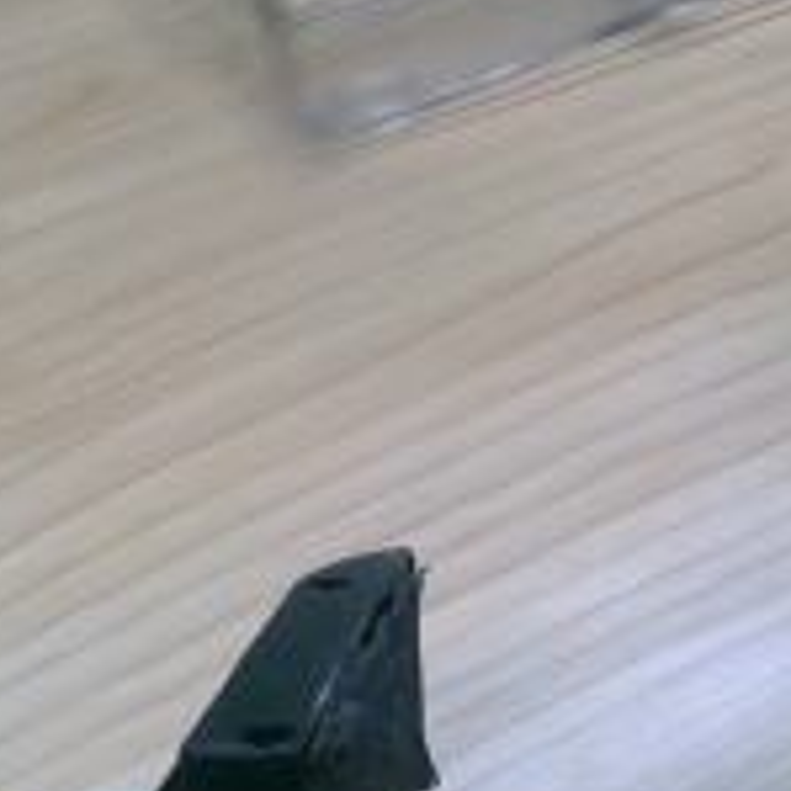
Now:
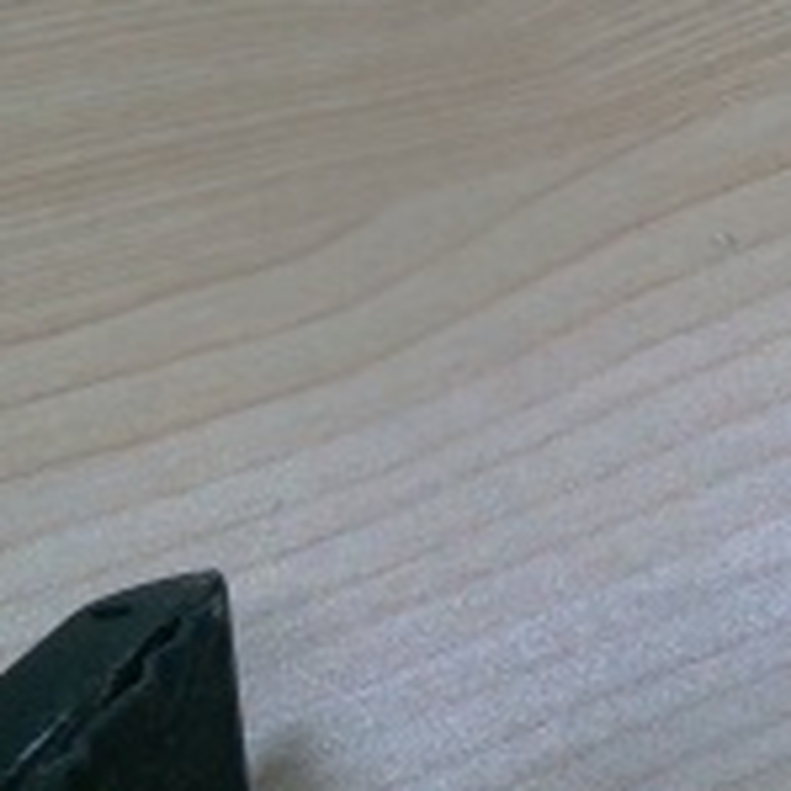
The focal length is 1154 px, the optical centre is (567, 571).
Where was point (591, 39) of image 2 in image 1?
[61, 350]
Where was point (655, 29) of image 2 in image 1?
[119, 334]
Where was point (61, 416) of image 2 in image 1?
out of view
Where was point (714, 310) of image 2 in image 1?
[125, 578]
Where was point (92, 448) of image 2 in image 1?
out of view
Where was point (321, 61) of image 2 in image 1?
out of view
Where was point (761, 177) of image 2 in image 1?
[189, 454]
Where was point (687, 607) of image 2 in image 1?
out of view
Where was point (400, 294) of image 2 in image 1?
out of view
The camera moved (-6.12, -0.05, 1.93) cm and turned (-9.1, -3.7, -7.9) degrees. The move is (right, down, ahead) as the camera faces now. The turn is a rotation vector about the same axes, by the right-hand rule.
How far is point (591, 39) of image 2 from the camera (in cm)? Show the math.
In image 1: (61, 350)
Lens distortion: small
Without the rotation = (61, 350) rotated by (9.1, 3.7, 7.9) degrees = (174, 96)
Shift in x = 174 - 591 = -417 px
Pixels from centre = 174 - 567 = -393 px
Depth = (focal length × move right - pixels from centre × move ahead) / shift = (1154 × (-6.12) - (-393) × 1.93) / (-417) = (-7062.48 - (-758.49)) / (-417) = -6303.99 / (-417) = 15.1 cm
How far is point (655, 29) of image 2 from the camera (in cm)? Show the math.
In image 1: (119, 334)
Lens distortion: small
Without the rotation = (119, 334) rotated by (9.1, 3.7, 7.9) degrees = (233, 86)
Shift in x = 233 - 655 = -422 px
Pixels from centre = 233 - 567 = -334 px
Depth = (focal length × move right - pixels from centre × move ahead) / shift = (1154 × (-6.12) - (-334) × 1.93) / (-422) = (-7062.48 - (-644.62)) / (-422) = -6417.86 / (-422) = 15.2 cm
